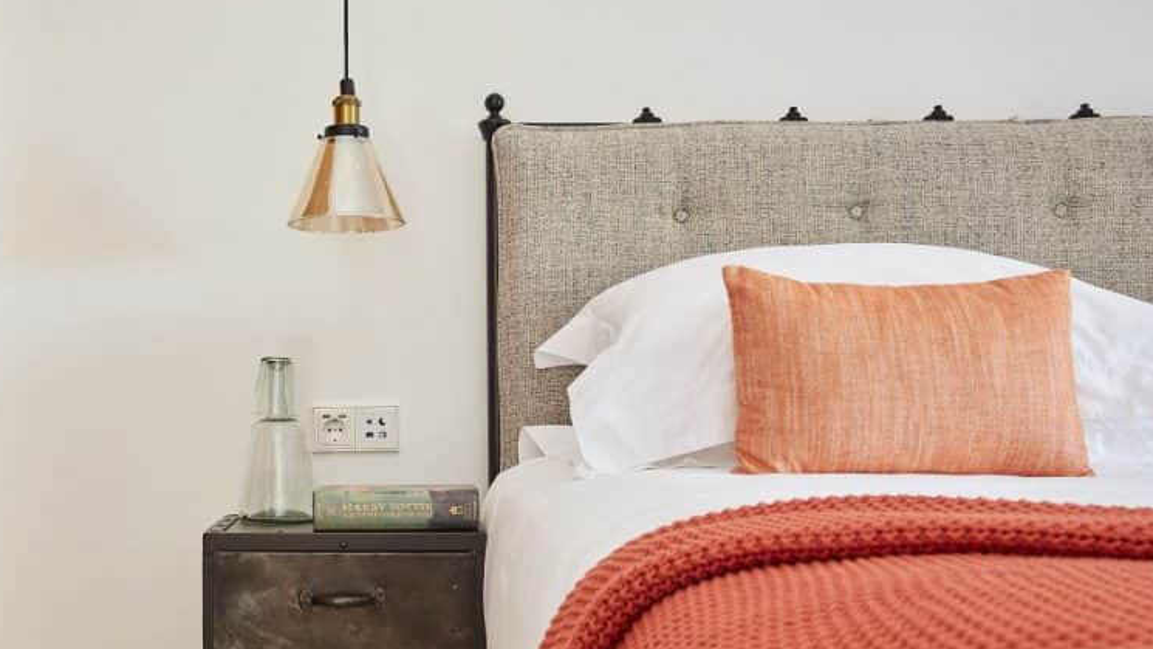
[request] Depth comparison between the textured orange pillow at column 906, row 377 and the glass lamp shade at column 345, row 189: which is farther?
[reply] glass lamp shade
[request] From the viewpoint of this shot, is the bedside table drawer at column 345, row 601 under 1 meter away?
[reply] no
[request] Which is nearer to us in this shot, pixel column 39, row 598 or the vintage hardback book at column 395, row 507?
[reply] vintage hardback book at column 395, row 507
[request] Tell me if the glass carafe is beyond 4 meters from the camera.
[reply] no
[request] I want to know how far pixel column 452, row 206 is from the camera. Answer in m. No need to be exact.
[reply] 2.6
